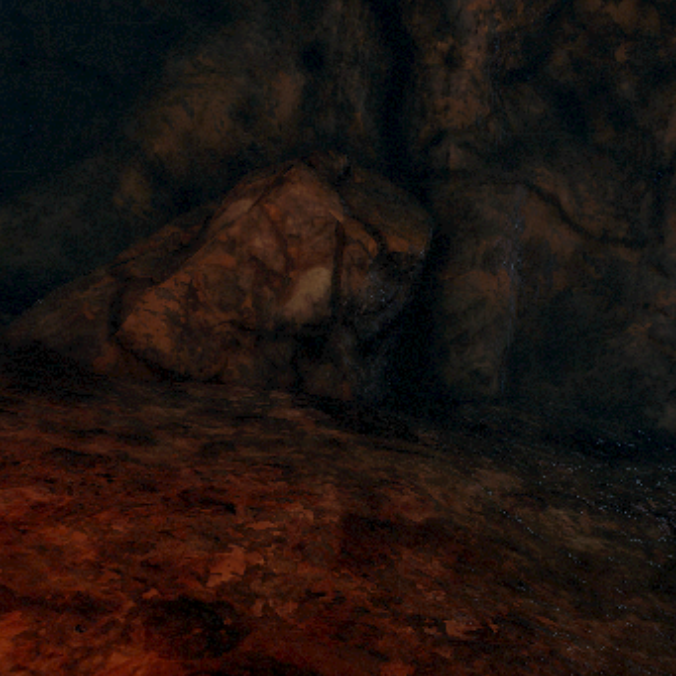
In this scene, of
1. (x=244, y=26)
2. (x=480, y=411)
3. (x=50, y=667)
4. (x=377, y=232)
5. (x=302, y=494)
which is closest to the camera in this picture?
(x=50, y=667)

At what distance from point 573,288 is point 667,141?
4.38ft

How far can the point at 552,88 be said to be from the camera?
18.1ft

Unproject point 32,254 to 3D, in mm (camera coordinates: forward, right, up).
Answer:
(4585, -1926, 491)

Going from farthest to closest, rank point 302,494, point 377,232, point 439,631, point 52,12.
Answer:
point 52,12
point 377,232
point 302,494
point 439,631

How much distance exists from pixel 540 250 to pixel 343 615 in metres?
4.19

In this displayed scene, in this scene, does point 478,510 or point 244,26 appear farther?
point 244,26

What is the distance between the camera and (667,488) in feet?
9.95

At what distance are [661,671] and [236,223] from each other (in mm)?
2913

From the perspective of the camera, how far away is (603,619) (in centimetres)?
184

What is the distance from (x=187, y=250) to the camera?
387 cm

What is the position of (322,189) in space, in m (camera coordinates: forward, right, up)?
(3.67, -0.05, 0.79)

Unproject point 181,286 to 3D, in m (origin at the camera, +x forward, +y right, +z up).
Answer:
(3.52, -0.78, 0.24)

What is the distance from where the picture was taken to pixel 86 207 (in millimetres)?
4750

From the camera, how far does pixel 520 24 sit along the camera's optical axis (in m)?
5.03

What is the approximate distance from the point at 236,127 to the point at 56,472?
347 cm

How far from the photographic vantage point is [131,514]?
6.35 feet

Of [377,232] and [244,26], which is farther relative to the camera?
[244,26]

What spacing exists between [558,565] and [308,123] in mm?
4167

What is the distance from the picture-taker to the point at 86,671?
129 centimetres

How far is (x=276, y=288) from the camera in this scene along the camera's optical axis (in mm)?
3558

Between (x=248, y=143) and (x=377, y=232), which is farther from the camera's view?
(x=248, y=143)

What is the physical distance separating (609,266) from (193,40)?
370 cm
